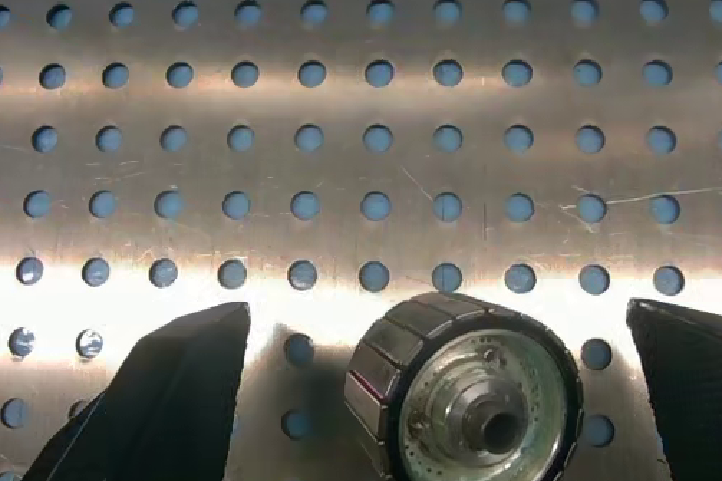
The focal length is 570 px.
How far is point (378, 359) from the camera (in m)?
0.090
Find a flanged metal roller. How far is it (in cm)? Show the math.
Location: (462, 391)
Opposite edges: (347, 375), (573, 447)
Apparent size = √((573 − 347)² + (447 − 375)²) = 237 px
True size ≈ 3.8 cm
Distance from the camera = focal length × true size / apparent size = 570 × 3.8 / 237 = 9.1 cm
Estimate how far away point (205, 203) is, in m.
0.132
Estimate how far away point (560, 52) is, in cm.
13.9
